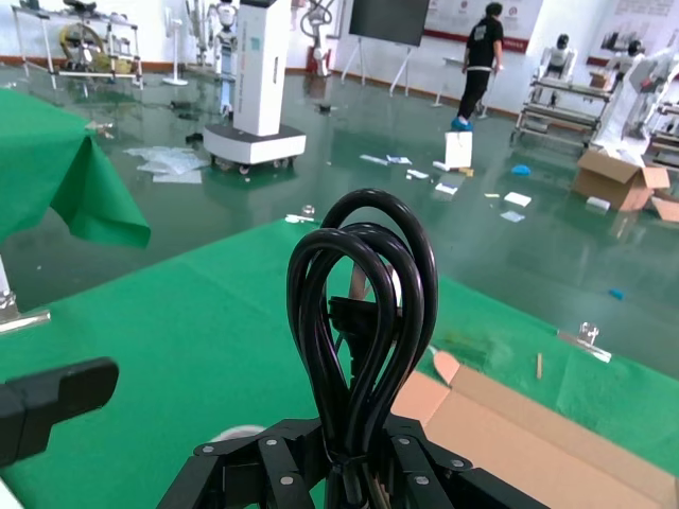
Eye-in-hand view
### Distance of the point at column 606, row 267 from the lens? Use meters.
2.793

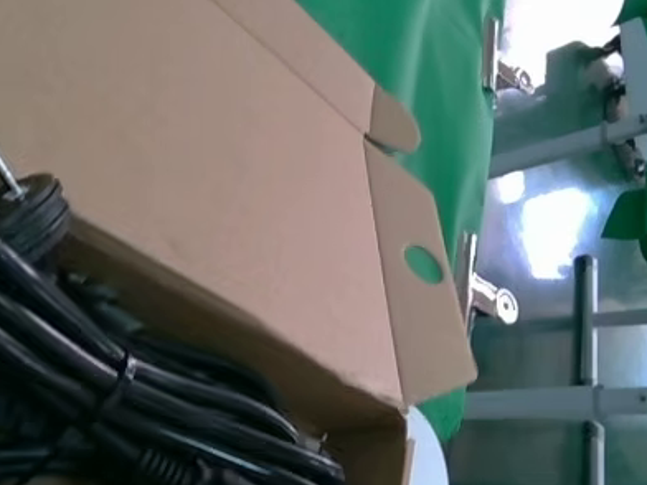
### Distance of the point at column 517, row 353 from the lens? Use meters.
2.062

